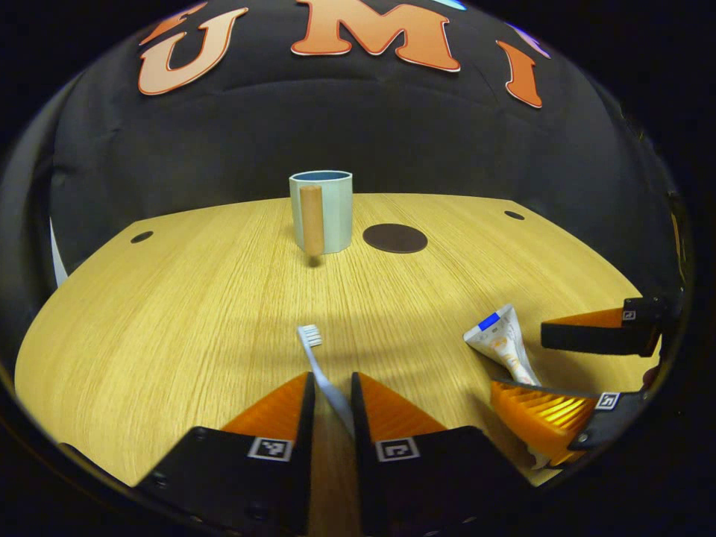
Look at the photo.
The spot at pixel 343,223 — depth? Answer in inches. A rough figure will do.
12 in
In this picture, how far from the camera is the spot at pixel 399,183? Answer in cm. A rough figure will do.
55 cm
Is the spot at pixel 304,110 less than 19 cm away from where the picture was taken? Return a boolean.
false
